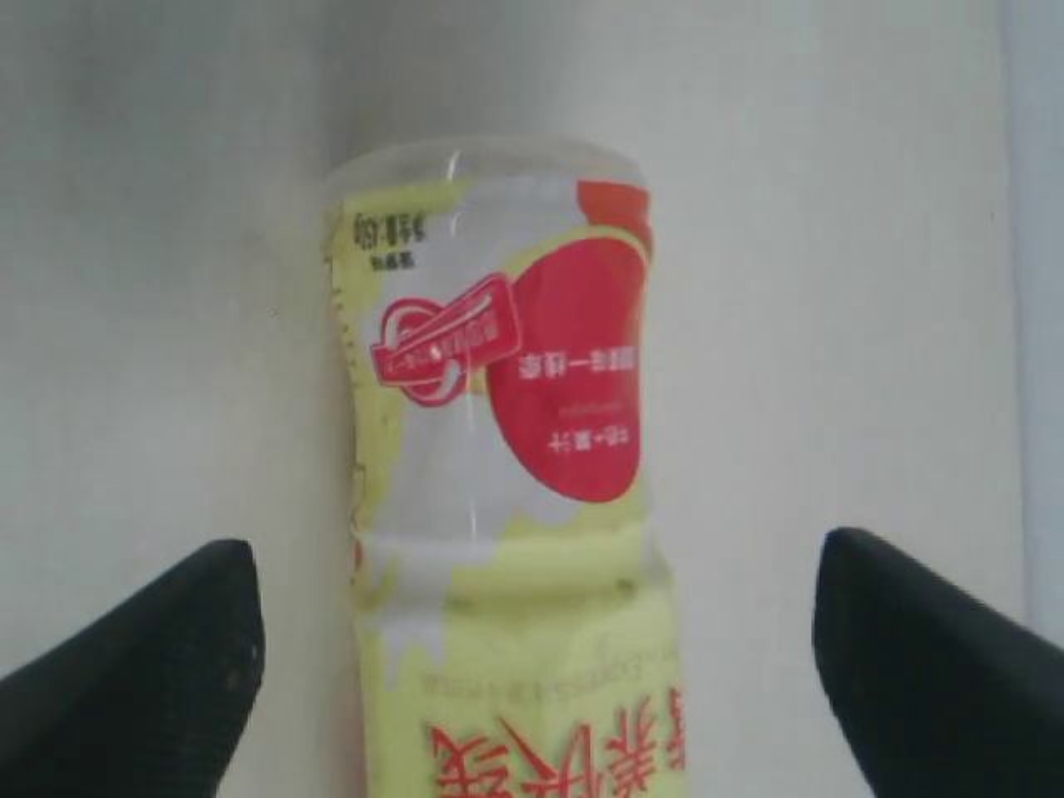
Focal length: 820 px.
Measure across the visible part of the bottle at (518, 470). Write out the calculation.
Real size ≈ 5.3 cm
Endpoints: (354, 481), (640, 462)
Apparent size = √((640 - 354)² + (481 - 462)²) = 287 px
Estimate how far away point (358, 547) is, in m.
0.151
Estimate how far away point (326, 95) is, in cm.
18.4
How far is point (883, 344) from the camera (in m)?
0.289
